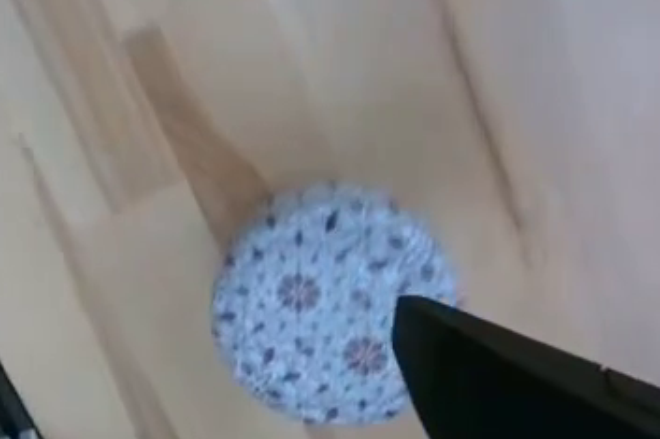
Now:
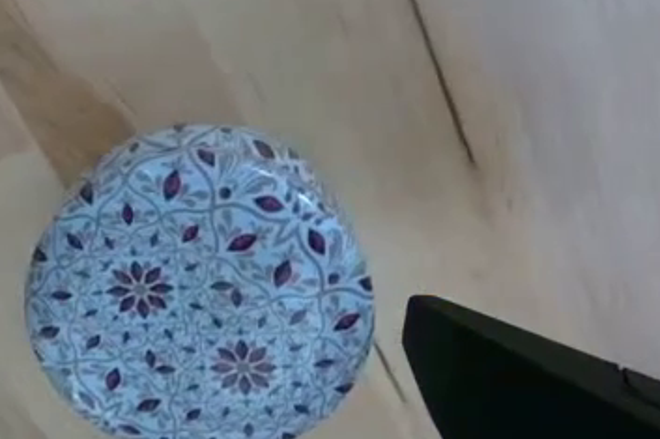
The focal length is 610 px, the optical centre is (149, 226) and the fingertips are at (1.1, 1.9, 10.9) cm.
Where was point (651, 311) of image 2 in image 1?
out of view
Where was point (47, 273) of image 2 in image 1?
[234, 275]
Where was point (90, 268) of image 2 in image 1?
[266, 274]
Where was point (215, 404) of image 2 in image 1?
[341, 381]
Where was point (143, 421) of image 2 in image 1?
[285, 389]
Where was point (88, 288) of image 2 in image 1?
[262, 288]
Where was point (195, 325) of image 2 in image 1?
[334, 321]
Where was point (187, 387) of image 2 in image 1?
[322, 367]
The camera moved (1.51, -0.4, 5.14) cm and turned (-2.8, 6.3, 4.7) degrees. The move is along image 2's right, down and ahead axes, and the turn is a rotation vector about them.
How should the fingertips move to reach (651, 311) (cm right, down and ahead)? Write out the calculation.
Match in image 1: out of view, so can't triangulate
Estimated depth ≈ 13.5 cm
Right of the camera ≈ 11.3 cm
Down from the camera ≈ 1.9 cm
From the fingertips = (right, down, depth) - fingertips = (11.3, 1.9, 13.5) - (1.1, 1.9, 10.9) = (10.2, 0.0, 2.6) cm
Between the fingers? no
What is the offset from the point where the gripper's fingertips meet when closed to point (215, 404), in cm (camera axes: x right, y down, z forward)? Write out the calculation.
Match in image 1: (341, 381)
Lens distortion: small
Corrected for the turn = (341, 381) rotated by (2.8, -6.3, -4.7) degrees = (278, 333)
Shift in y = 333 - 404 = -71 px
Pixels from centre = 333 - 226 = 107 px
Depth = (focal length · move down - pixels from centre · move ahead) / shift = (610 · (-0.4) - 107 · 5.14) / (-71) = (-244 - 549.98) / (-71) = -793.98 / (-71) = 11.2 cm
Right of the camera = (x - centre x) · depth / focal length = (215 - 149) · 11.2 / 610 = 1.2 cm
Down from the camera = (y - centre y) · depth / focal length = (404 - 226) · 11.2 / 610 = 3.3 cm
From the fingertips = (right, down, depth) - fingertips = (1.2, 3.3, 11.2) - (1.1, 1.9, 10.9) = (0.1, 1.4, 0.3) cm
Between the fingers? maybe
